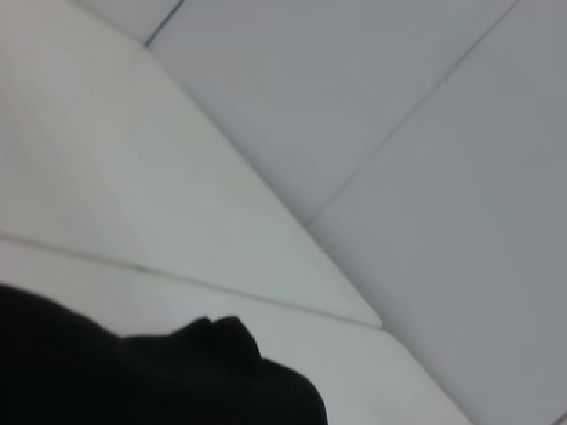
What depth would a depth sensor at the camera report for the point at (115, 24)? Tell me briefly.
Estimated at 111.7 cm.
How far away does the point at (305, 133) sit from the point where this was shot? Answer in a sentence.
Its depth is about 105.8 cm.
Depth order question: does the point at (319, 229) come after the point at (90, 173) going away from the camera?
Yes
